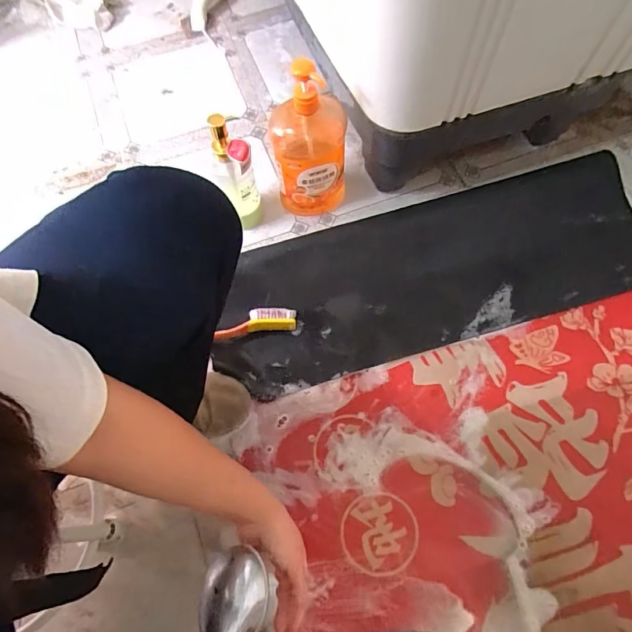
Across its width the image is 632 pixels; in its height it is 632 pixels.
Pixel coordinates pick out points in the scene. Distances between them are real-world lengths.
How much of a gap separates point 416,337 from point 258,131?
1.755 feet

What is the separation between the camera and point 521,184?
755mm

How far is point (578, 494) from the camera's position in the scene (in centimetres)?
59.3

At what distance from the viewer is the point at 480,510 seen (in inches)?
23.23

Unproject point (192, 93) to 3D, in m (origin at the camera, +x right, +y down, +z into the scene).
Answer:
(-0.269, -0.486, 0.963)

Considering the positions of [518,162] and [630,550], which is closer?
[630,550]

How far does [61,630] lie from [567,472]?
0.72 m

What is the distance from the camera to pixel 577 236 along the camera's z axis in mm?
740

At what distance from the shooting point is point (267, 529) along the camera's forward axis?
44.2cm

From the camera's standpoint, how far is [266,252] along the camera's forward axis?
74.2 centimetres

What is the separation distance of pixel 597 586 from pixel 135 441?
61.7 cm

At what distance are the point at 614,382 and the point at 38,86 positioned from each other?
4.293ft

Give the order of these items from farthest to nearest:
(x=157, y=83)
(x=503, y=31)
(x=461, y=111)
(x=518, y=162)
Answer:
(x=157, y=83)
(x=518, y=162)
(x=461, y=111)
(x=503, y=31)

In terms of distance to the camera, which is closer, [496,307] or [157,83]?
[496,307]

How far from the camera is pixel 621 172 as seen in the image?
817 millimetres

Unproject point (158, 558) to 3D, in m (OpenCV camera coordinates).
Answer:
(-0.215, 0.334, 0.581)

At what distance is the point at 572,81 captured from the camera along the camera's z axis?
2.147ft

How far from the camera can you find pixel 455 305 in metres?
0.71

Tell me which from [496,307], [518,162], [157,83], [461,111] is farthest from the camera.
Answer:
[157,83]

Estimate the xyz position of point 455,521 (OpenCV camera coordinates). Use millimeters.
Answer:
(198, 289, 587)

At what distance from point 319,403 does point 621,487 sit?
0.45 meters

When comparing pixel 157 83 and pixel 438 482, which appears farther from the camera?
pixel 157 83

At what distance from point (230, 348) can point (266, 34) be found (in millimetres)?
760
